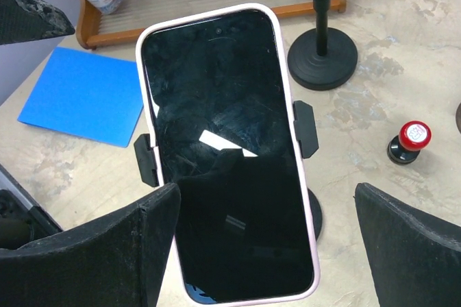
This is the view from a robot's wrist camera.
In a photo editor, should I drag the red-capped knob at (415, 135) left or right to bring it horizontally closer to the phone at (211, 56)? left
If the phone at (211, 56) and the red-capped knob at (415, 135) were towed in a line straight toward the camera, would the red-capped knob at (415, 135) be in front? no
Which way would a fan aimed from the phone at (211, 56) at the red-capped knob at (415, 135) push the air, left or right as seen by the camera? right
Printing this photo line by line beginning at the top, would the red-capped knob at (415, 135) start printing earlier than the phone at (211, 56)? no
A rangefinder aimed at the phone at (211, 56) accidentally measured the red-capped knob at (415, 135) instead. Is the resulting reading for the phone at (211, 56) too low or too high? too high
